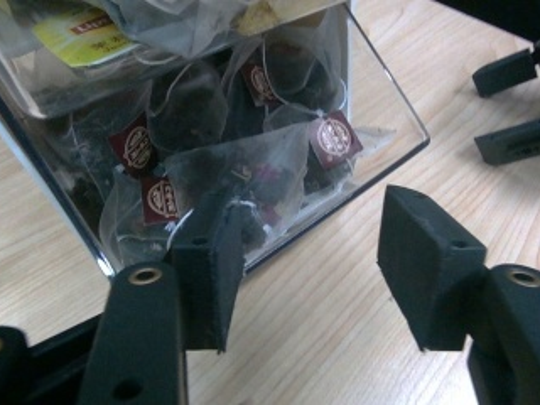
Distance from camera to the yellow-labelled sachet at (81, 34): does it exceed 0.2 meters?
Nope.
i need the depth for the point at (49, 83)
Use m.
0.076 meters.
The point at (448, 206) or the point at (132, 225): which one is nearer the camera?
The point at (132, 225).
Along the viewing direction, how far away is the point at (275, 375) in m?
0.166 meters.
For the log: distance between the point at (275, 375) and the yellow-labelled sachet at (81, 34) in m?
0.150 meters.
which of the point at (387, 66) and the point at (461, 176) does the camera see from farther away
The point at (387, 66).
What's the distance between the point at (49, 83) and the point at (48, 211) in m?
0.165 meters.
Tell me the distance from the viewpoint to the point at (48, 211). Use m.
0.215 meters.
